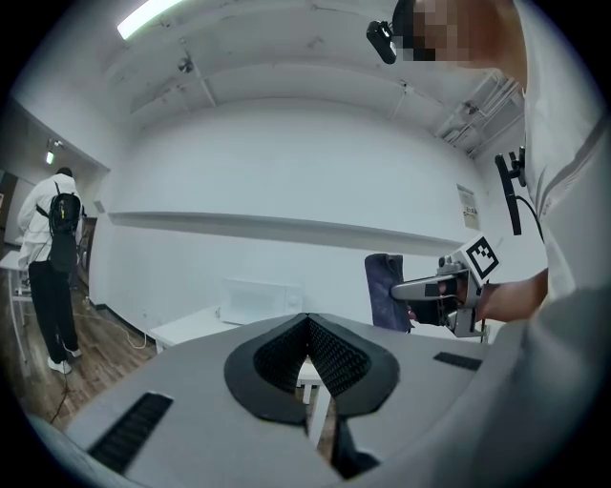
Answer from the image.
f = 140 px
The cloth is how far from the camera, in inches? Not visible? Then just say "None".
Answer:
About 8.6 inches
